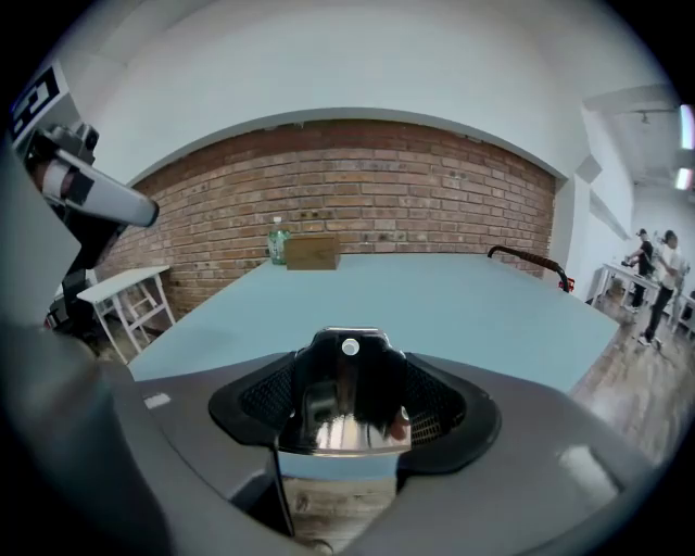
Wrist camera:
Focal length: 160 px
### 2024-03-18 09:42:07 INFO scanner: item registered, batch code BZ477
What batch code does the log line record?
The log line records batch code BZ477.

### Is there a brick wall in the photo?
Yes, there is.

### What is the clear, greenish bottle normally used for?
It is normally used for holding liquid.

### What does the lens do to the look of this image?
It's a wide fisheye view that bends straight lines and leaves the corners dark.

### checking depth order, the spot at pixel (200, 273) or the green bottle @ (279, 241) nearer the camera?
The green bottle @ (279, 241) is closer.

